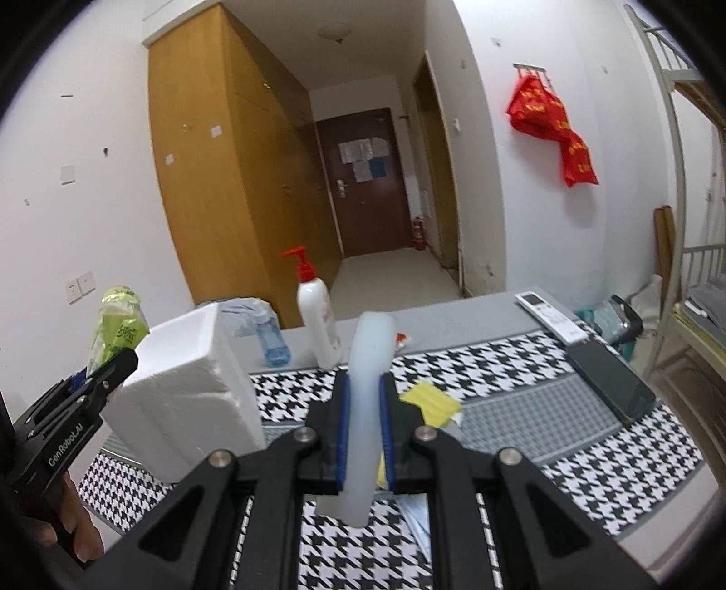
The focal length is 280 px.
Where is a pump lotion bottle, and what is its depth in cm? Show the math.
Pixel: (313, 300)
Edge pixels: (300, 312), (330, 302)
Size in the image = sqrt((330 - 300)^2 + (312 - 302)^2) = 32 px
Physical size ≈ 5.0 cm
Depth = focal length * physical size / size in the image = 280 * 5.0 / 32 = 43.8 cm
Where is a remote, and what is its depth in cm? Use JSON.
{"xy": [545, 314], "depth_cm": 42.4}
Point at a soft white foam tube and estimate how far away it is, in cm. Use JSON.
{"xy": [374, 343], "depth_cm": 14.0}
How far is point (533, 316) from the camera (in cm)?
46.1
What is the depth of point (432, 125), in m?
2.231
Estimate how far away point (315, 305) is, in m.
0.408
